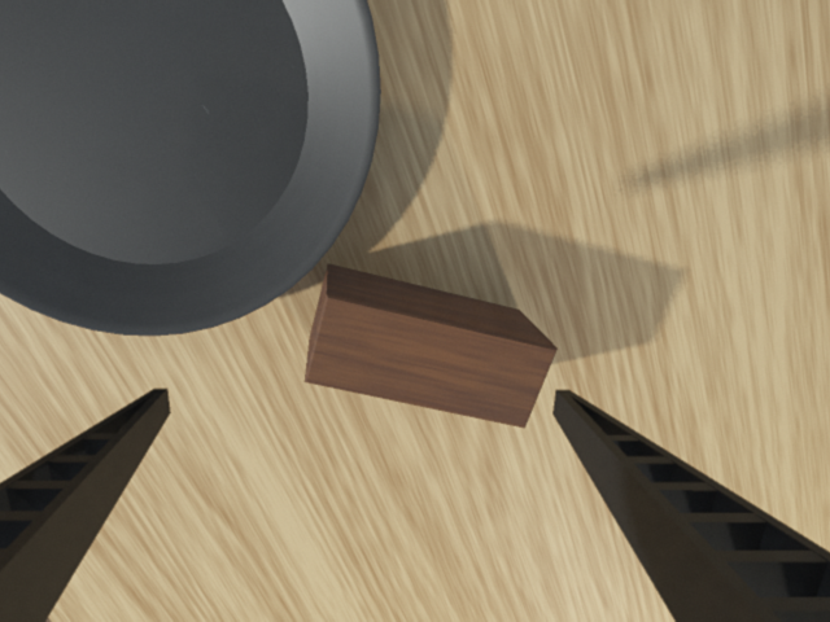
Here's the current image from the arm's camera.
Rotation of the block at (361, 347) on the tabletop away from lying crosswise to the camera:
17°
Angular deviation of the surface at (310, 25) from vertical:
61°
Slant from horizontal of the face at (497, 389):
0°
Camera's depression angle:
69°
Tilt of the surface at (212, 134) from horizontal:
0°
